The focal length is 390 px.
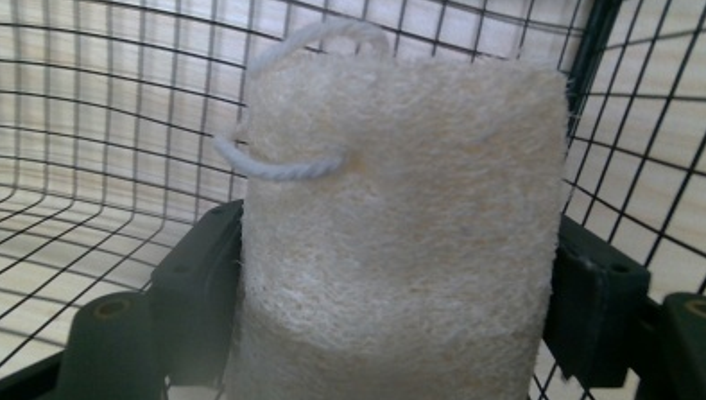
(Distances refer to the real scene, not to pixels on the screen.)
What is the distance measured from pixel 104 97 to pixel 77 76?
0.013 m

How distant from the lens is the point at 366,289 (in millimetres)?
62

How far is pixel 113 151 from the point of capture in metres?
0.152

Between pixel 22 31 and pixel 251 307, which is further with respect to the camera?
pixel 22 31

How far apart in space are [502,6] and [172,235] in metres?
0.148

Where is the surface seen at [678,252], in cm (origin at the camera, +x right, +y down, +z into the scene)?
(11.5, 1.8, 14.0)

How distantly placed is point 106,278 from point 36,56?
94 millimetres

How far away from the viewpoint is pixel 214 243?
0.077 metres

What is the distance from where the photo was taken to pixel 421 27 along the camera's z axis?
0.419 ft

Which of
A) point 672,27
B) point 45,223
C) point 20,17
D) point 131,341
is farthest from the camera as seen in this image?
point 45,223

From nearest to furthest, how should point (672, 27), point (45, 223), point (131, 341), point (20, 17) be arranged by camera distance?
point (131, 341) → point (672, 27) → point (20, 17) → point (45, 223)

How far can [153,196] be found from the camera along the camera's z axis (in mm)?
156

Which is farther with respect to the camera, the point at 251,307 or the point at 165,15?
the point at 165,15

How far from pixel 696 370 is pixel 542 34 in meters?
0.104

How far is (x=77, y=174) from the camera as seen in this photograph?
15.7 centimetres

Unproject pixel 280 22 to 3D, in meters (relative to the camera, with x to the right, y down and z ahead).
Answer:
(-0.025, -0.061, 0.132)

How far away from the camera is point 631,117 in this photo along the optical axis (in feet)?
0.423

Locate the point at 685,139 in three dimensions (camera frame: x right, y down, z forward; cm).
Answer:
(10.8, -2.0, 12.9)

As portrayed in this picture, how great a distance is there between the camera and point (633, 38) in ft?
0.400

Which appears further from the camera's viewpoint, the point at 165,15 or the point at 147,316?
the point at 165,15

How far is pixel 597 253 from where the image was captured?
73 millimetres

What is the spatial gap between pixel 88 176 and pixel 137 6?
71 mm
